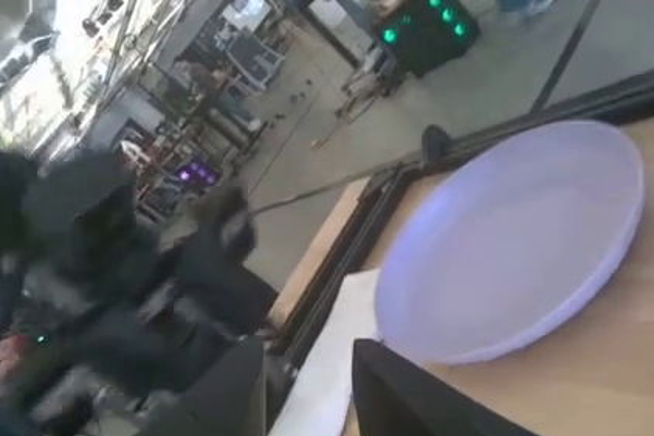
Prompt: What depth would a depth sensor at the camera report for the plate at (521, 233)? I need it in inches. Leave out the unit.
Response: 18.3

Prompt: In this wrist-cam shot, is the plate at (521, 233) right of the fingers? Write 1 for yes and 0 for no.
Response: 1

